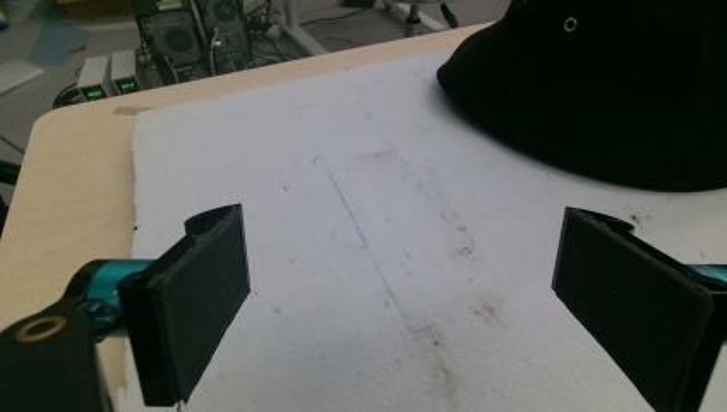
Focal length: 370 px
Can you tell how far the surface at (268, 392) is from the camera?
Around 17.4 cm.
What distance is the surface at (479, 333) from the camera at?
Around 19.3 cm.
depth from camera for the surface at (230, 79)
Around 37.4 cm.
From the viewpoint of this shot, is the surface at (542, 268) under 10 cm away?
Nope.
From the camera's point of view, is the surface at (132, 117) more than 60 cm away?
Nope.
